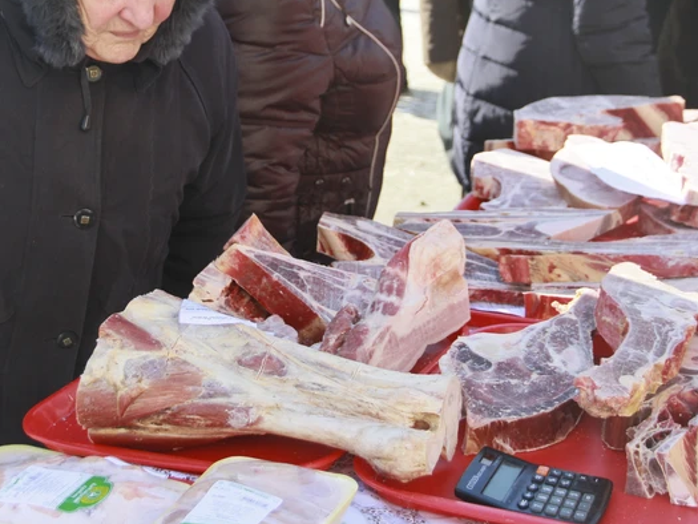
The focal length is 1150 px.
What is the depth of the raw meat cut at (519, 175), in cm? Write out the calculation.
Opposite edges: (471, 186), (558, 187)
Physical span ≈ 20.3 cm
Apparent span = √((558 - 471)² + (187 - 186)²) = 87 px
Depth = focal length · physical span / apparent span = 1150 · 20.3 / 87 = 268.3 cm
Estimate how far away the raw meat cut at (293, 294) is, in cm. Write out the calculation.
Opposite edges: (202, 271), (362, 312)
Physical span ≈ 27.0 cm
Apparent span = √((362 - 202)² + (312 - 271)²) = 165 px
Depth = focal length · physical span / apparent span = 1150 · 27.0 / 165 = 188.2 cm
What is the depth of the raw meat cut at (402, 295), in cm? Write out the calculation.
Opposite edges: (322, 350), (450, 222)
Physical span ≈ 28.7 cm
Apparent span = √((450 - 322)² + (350 - 222)²) = 181 px
Depth = focal length · physical span / apparent span = 1150 · 28.7 / 181 = 182.3 cm
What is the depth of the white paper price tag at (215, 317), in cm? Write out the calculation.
Opposite edges: (180, 304), (256, 325)
Physical span ≈ 11.7 cm
Apparent span = √((256 - 180)² + (325 - 304)²) = 79 px
Depth = focal length · physical span / apparent span = 1150 · 11.7 / 79 = 170.3 cm
